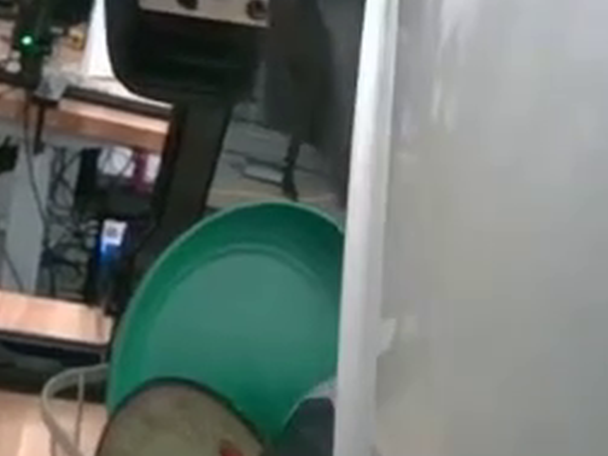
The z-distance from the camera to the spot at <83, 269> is 2.15 m.
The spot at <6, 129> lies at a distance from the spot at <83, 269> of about 0.45 m.
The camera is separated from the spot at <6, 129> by 1.88 m.
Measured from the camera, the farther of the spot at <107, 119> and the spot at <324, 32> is the spot at <107, 119>.
